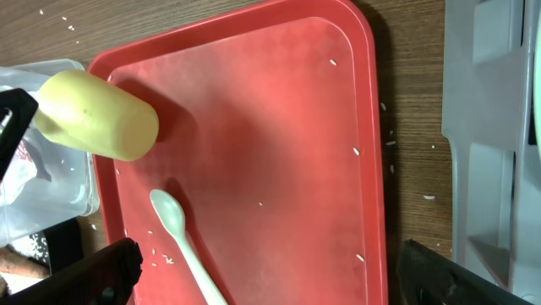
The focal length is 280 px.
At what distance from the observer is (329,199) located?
21.7 centimetres

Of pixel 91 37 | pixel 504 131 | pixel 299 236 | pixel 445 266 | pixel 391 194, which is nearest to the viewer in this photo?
pixel 445 266

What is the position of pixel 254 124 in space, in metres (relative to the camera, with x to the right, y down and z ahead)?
(-0.011, -0.024, 0.235)

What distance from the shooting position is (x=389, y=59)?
0.621 ft

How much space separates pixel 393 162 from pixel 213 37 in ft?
0.585

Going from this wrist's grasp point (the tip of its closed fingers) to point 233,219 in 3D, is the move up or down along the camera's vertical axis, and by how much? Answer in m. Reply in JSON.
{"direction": "down", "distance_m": 0.028}

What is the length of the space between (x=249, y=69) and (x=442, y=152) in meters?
0.157

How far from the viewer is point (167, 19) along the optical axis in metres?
0.261

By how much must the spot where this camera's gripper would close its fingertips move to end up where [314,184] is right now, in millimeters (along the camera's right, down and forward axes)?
(37, -9, 126)

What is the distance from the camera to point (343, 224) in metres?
0.215

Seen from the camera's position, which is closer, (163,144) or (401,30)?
(401,30)

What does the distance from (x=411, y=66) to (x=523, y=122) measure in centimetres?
10.8

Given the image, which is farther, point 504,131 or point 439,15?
point 439,15

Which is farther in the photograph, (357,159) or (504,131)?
(357,159)

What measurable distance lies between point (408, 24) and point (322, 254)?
18.1 cm

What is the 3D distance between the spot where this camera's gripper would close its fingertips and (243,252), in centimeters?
17.4

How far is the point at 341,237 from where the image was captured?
8.55 inches

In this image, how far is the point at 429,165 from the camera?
0.187m

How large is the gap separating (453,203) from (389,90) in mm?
88

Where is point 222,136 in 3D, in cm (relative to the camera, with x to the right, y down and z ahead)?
(-4.1, -1.4, 24.9)

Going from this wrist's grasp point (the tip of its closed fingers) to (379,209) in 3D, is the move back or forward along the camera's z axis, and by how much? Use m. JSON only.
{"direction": "forward", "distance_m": 0.096}

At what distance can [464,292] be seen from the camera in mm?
64

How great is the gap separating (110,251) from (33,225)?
0.346m

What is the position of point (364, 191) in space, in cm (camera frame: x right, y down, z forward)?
(7.2, 2.9, 20.3)

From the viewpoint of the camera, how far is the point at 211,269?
0.275 meters

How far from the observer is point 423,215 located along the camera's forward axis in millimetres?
193

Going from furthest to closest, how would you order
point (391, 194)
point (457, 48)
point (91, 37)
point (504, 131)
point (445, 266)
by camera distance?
point (91, 37), point (391, 194), point (457, 48), point (504, 131), point (445, 266)
